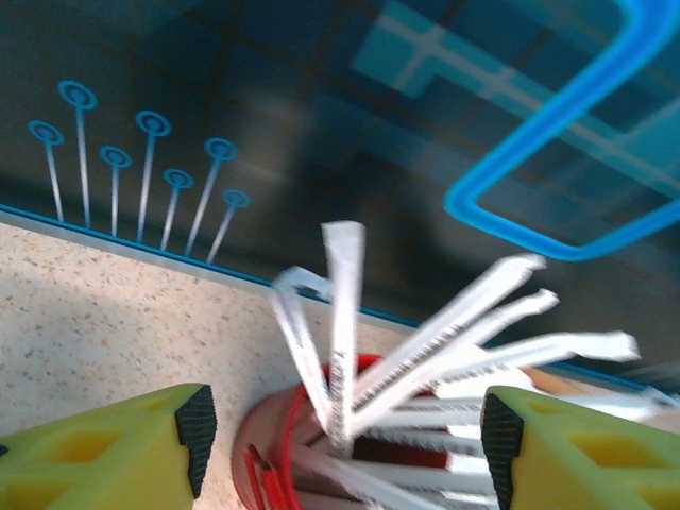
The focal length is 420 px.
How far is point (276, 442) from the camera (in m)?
0.20
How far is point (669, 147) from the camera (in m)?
0.20
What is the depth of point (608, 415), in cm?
7.3
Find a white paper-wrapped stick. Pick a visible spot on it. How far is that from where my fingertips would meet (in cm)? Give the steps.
Where the fingertips would meet: pixel (345, 406), depth ≈ 9.3 cm
White paper-wrapped stick: pixel (511, 271), depth ≈ 19.0 cm
Ahead = object depth − fingertip depth = 19.0 − 9.3 = 9.7 cm
Right of the fingertips ≈ 7.8 cm
Down from the fingertips ≈ -2.6 cm
Total distance = √(ahead² + right² + down²) = √(9.7² + 7.8² + (-2.6)²) = 12.7 cm
